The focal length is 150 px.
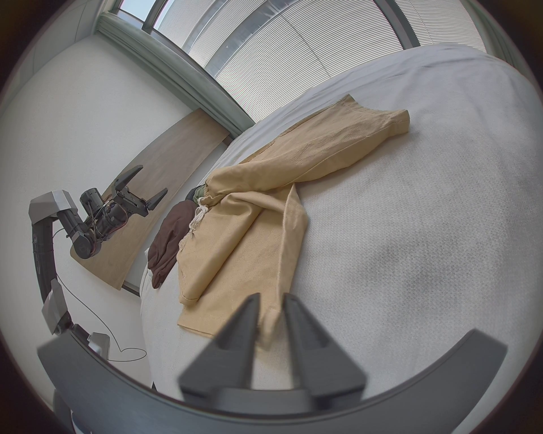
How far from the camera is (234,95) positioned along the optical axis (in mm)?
1040

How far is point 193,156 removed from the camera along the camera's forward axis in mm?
1011

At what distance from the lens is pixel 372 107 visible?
17.7 centimetres

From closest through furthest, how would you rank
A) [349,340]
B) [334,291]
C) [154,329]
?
[349,340] < [334,291] < [154,329]

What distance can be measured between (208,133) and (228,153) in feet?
1.496

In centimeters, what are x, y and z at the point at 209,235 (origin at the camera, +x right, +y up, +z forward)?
(-12.6, -3.7, 28.5)

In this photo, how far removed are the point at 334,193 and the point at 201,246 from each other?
10.35 inches

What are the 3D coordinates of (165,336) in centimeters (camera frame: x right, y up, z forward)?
(-19.7, -22.4, 18.8)

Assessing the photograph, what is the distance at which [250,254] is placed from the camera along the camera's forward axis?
169mm

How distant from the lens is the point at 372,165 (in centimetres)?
12.3

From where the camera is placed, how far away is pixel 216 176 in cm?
30.3

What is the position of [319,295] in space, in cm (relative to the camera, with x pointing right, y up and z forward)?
(3.5, -5.6, 9.5)

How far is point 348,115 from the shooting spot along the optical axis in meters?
0.210

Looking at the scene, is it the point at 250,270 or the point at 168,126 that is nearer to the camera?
the point at 250,270

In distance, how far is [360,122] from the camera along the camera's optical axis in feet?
0.423

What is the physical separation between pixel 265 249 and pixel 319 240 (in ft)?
0.202

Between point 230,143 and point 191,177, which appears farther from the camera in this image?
point 230,143

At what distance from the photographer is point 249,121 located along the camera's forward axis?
115.0cm

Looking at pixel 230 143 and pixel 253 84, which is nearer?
pixel 253 84

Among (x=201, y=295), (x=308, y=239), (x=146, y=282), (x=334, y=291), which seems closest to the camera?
(x=334, y=291)

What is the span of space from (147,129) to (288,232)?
1.370 m

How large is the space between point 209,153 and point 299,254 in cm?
125.2

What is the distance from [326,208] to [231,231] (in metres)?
0.132
